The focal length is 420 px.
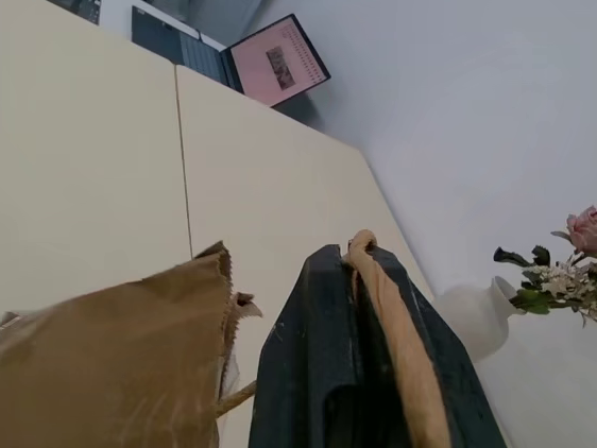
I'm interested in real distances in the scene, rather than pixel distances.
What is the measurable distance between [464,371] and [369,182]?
0.763 m

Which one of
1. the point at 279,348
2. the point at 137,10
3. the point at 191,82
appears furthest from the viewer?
the point at 137,10

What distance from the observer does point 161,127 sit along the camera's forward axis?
0.479 m

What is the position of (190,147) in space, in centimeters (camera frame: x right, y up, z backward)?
(-12.6, 9.0, -49.1)

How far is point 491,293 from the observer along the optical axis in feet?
1.428

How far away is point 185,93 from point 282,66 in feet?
1.809

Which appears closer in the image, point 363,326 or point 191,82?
point 363,326

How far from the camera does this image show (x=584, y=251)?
1.115ft

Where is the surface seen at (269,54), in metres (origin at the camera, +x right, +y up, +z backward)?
(-0.077, 0.450, -1.105)

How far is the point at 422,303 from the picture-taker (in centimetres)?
7.0

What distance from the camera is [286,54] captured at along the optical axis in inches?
42.24

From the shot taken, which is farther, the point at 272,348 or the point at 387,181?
the point at 387,181

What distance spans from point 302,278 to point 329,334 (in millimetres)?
19

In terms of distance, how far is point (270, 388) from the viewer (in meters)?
0.062

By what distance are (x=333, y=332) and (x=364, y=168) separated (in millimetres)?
799

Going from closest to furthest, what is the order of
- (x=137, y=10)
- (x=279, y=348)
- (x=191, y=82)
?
(x=279, y=348) → (x=191, y=82) → (x=137, y=10)

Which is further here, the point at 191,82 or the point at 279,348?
the point at 191,82

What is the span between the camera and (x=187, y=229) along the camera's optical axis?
399mm

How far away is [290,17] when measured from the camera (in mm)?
1182

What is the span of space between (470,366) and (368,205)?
0.691m

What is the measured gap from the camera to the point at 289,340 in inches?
2.64

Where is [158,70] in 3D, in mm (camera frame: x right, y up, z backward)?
(-187, 205, -558)
